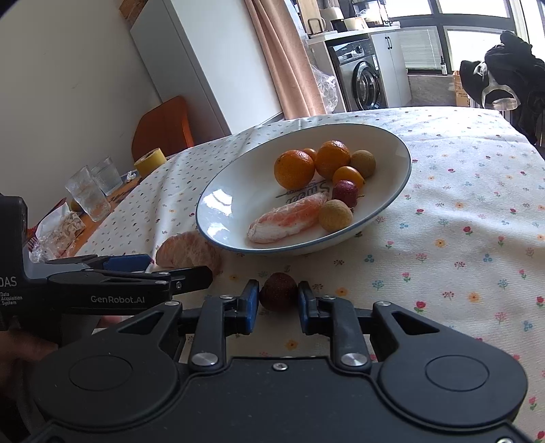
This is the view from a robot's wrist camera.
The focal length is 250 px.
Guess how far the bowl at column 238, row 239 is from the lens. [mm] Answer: Around 222 mm.
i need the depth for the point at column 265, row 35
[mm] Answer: Around 965 mm.
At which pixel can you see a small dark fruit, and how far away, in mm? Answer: column 278, row 290, 129 mm
